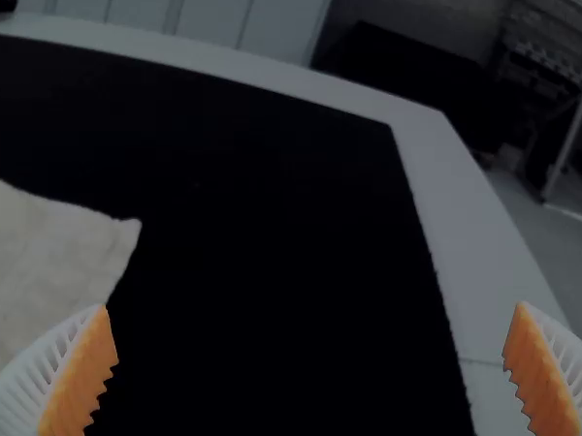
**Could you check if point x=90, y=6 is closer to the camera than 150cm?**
nope

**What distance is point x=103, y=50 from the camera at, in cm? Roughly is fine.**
86cm

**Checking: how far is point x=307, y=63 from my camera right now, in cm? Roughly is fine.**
340cm

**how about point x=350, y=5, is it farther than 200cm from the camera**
yep

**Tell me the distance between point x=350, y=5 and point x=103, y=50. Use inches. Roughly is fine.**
120in

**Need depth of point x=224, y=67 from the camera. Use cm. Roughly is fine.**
96cm

